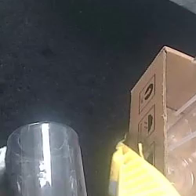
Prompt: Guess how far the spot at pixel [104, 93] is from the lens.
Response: Somewhere near 0.300 metres.

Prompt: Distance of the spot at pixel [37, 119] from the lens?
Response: The depth is 0.252 metres.

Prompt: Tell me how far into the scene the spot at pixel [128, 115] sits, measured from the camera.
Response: 0.297 metres or so.

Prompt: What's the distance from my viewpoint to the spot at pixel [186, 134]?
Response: Looks like 0.283 metres.

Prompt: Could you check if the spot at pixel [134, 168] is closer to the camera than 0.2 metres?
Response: Yes.

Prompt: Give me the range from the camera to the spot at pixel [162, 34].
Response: The spot at pixel [162, 34] sits about 0.396 metres away.

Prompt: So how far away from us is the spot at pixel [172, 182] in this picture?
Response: About 0.267 metres.

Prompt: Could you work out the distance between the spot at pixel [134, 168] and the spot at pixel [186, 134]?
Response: It's about 0.163 metres.

